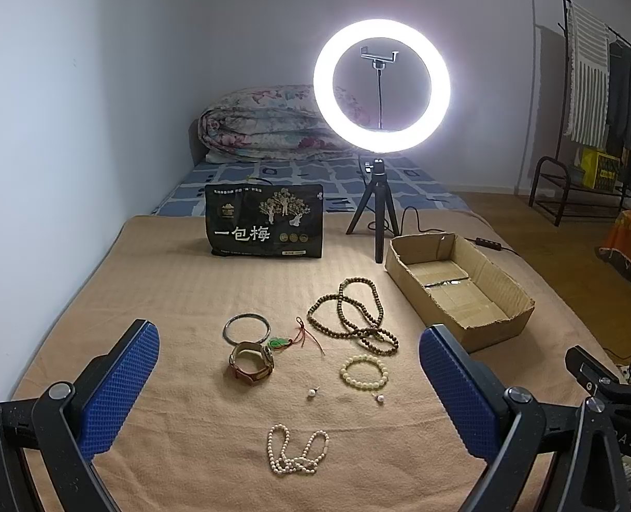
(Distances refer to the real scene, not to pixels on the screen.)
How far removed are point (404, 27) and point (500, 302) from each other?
0.52 m

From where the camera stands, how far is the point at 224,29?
1.35 metres

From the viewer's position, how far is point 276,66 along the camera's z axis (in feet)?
4.93

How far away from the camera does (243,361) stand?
410mm

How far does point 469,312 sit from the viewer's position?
1.607ft

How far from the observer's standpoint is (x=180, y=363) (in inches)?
15.53

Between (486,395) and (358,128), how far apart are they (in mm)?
573

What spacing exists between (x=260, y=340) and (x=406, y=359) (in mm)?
208

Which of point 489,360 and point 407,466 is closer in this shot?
point 407,466

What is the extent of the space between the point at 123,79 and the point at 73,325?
60.8 cm

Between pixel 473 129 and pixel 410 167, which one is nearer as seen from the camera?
pixel 410 167

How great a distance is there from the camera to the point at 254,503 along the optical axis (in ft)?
0.80

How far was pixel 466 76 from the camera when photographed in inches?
63.39

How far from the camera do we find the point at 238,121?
1.22m

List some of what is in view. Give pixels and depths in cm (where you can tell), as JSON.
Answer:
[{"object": "folded quilt", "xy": [264, 126], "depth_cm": 125.3}, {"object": "bed", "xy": [295, 281], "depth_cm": 57.6}, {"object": "pearl necklace", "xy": [288, 465]}]

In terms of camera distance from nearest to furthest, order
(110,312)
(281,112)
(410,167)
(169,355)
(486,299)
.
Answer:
1. (169,355)
2. (110,312)
3. (486,299)
4. (281,112)
5. (410,167)

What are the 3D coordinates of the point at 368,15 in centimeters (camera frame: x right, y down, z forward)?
(33.3, -132.2, 139.4)

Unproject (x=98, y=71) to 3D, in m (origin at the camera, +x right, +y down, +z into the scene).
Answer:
(-0.471, -0.405, 0.495)
